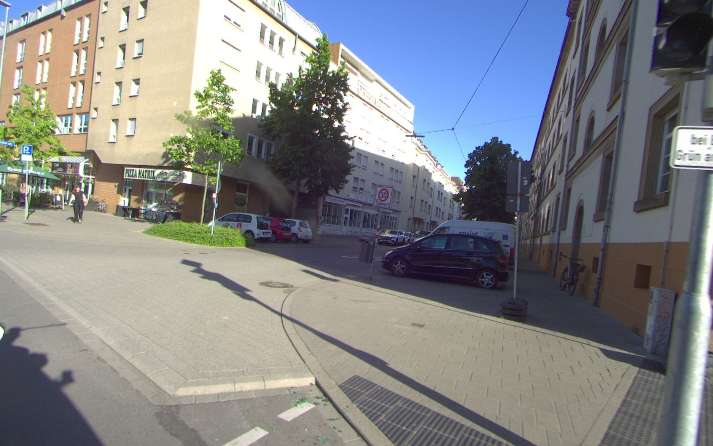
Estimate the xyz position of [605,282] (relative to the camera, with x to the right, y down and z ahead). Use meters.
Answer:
(6.15, 1.40, 9.24)

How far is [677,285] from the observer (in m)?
5.45

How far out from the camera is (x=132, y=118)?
1074 inches

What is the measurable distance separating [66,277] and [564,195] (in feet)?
62.9

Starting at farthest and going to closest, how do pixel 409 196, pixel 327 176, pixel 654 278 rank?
pixel 409 196
pixel 327 176
pixel 654 278

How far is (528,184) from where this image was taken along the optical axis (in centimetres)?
733

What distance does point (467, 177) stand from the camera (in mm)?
42335

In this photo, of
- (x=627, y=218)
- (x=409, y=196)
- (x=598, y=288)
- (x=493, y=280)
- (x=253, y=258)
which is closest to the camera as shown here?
(x=627, y=218)

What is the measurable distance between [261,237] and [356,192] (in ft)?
83.7

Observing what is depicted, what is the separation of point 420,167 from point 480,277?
4851cm

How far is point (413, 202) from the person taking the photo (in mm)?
58056

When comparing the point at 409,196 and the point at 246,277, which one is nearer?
the point at 246,277

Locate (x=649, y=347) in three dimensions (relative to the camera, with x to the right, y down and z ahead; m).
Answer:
(4.32, 1.77, 5.50)

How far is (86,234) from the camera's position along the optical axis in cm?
1431

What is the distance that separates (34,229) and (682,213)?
1927 cm

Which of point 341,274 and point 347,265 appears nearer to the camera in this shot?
point 341,274

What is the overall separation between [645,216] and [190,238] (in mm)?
14988

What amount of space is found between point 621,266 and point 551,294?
10.9 feet

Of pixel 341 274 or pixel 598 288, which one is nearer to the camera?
pixel 598 288

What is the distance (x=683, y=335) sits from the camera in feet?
16.7

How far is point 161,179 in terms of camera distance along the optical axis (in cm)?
2523

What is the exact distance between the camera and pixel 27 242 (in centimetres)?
1093

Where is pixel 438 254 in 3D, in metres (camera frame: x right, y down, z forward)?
(2.61, 0.99, 11.96)
